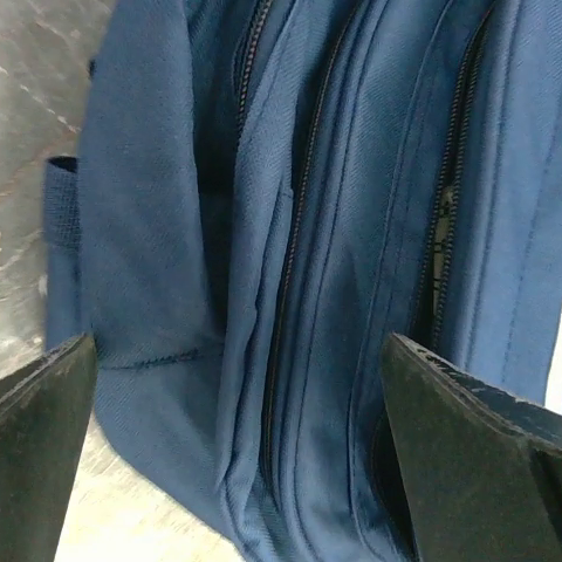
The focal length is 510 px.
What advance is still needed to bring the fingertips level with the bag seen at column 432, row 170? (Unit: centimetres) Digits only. 3.0
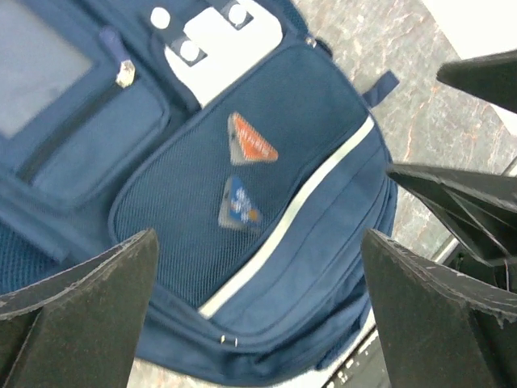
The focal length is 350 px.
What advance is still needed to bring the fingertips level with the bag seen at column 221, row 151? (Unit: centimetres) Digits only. 12.0
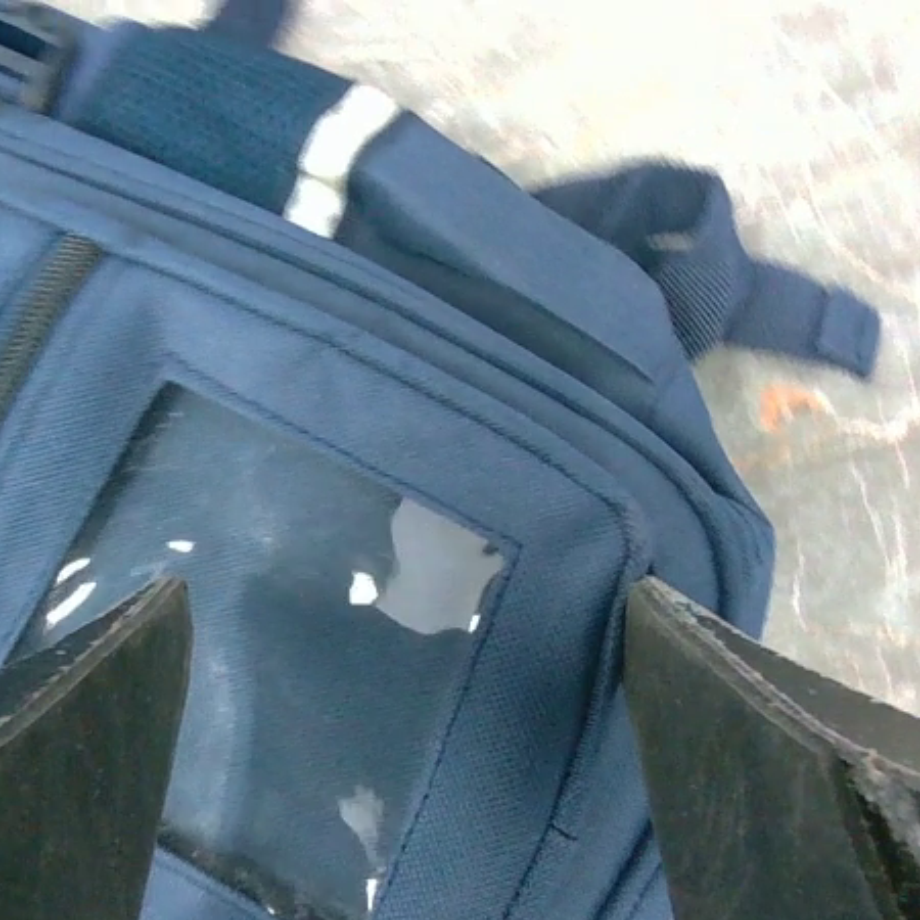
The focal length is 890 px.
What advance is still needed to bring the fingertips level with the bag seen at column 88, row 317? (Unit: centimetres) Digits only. 5.0
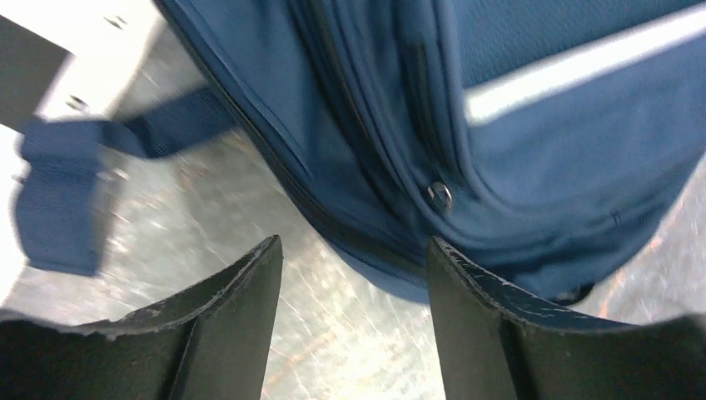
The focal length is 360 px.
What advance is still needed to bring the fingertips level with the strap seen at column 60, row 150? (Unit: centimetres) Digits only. 2.5
